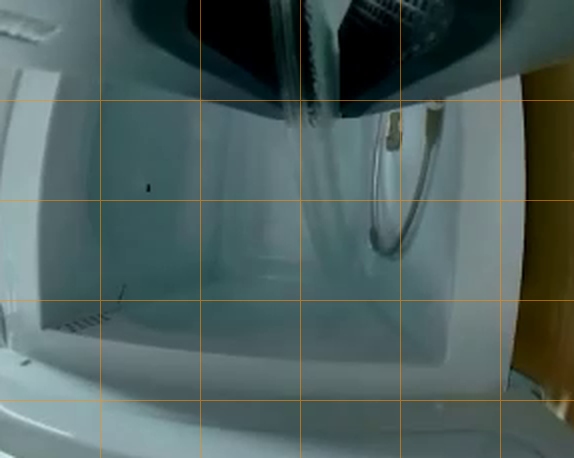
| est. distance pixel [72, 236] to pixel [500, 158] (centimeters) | 18.9 |
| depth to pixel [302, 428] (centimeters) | 7.4 |
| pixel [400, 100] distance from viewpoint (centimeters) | 8.7 |
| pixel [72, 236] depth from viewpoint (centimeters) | 13.8 |
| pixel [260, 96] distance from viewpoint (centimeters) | 8.5 |
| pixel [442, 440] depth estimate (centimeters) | 6.4 |
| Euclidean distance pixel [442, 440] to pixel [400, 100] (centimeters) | 10.3 |
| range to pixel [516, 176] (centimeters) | 9.0 |
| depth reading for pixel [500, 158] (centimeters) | 9.2 |
